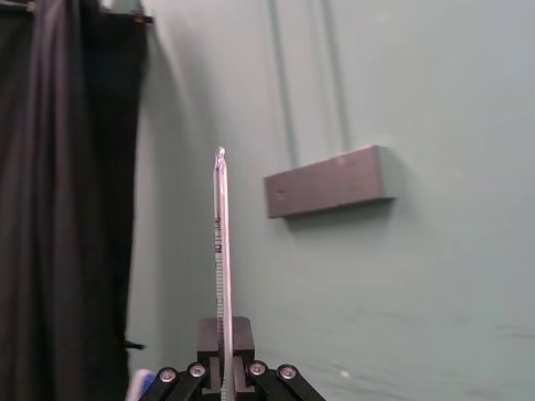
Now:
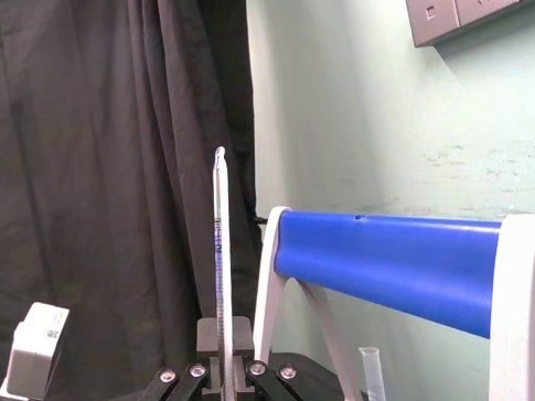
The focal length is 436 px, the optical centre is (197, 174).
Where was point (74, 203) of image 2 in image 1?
out of view
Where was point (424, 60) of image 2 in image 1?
[275, 228]
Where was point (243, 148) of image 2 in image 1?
[120, 273]
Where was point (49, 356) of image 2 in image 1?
out of view
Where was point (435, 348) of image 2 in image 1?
out of view
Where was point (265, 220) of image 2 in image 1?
[135, 346]
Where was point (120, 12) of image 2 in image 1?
[17, 132]
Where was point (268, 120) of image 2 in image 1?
[147, 245]
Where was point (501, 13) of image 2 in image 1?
[327, 210]
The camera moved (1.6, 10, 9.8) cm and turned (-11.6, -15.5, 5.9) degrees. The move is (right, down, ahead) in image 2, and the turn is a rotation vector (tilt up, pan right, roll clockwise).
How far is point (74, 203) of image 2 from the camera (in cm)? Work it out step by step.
In image 1: out of view, so can't triangulate
Estimated depth: about 114.0 cm
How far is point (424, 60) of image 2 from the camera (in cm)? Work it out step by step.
In image 1: (275, 228)
Lens distortion: small
Corrected for the turn = (275, 228) rotated by (11.6, 15.5, -5.9) degrees = (407, 124)
Shift in y = 124 - 60 = 64 px
Pixels from centre = 124 - 174 = -50 px
Depth = (focal length * move down - pixels from centre * move ahead) / shift = (436 * 10 - (-50) * 9.8) / 64 = (4360 - (-490)) / 64 = 4850 / 64 = 75.8 cm
